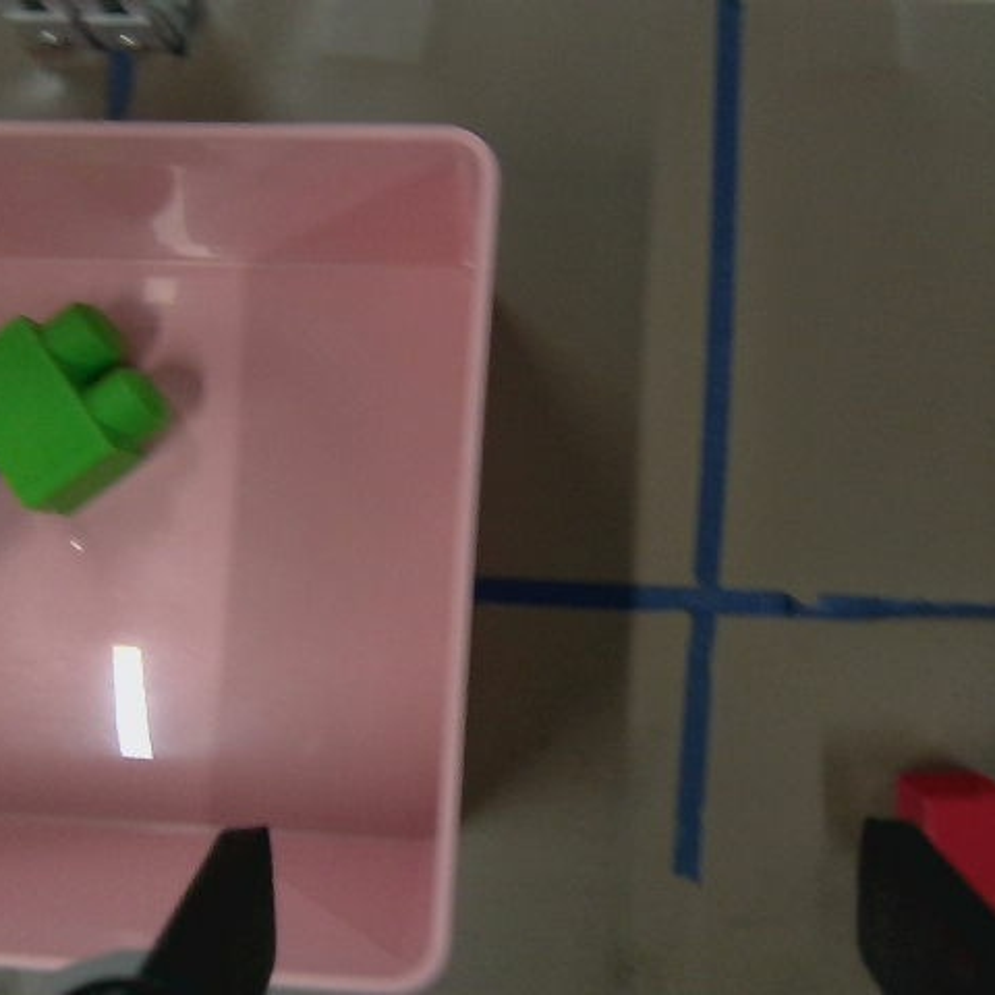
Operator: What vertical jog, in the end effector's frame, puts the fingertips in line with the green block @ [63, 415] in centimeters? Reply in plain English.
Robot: You need 6.6 centimetres up.
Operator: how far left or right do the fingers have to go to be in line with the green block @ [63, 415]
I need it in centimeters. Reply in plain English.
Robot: It's 16.5 centimetres left.
